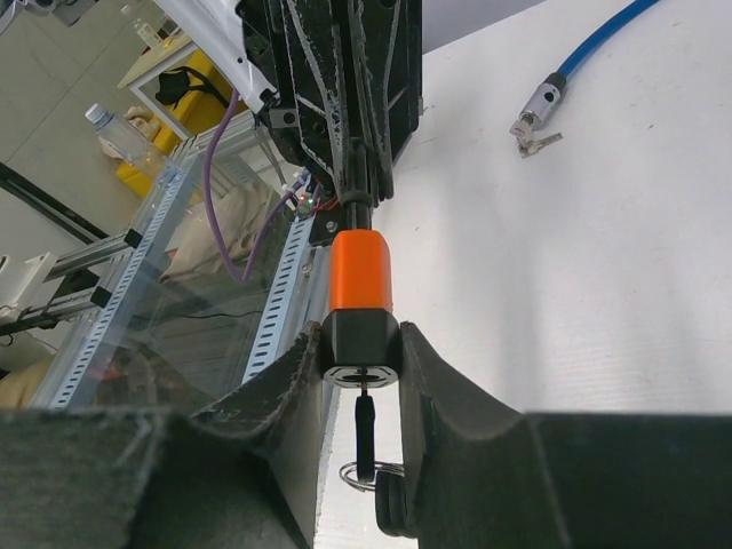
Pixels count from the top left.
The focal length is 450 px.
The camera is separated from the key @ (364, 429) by 0.126 m.
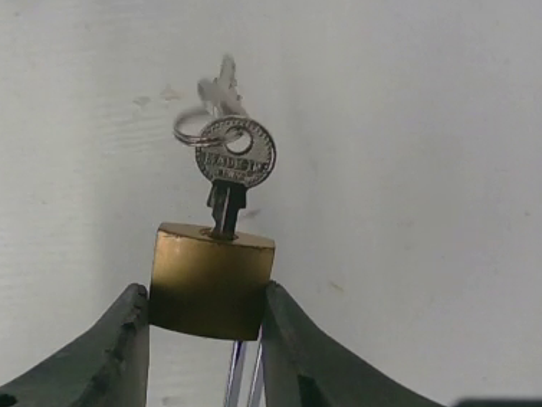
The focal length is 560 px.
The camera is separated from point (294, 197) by 0.276 m.
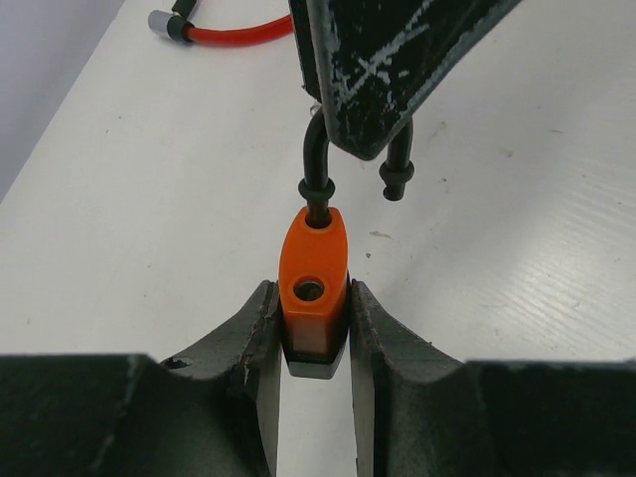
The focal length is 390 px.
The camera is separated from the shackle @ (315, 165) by 0.108 m.
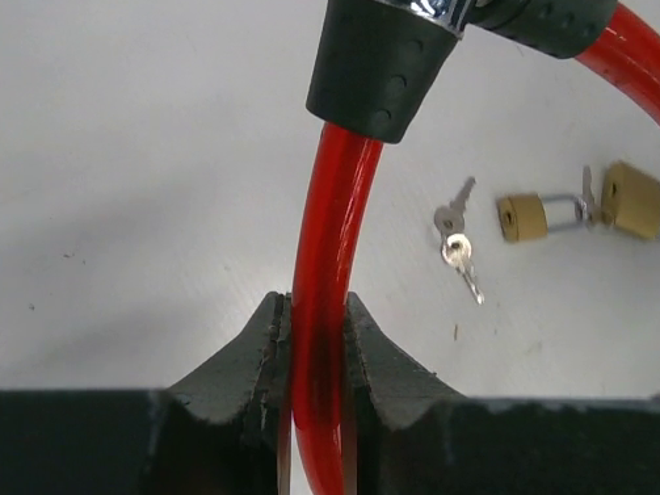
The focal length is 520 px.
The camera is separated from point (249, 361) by 0.092 m.
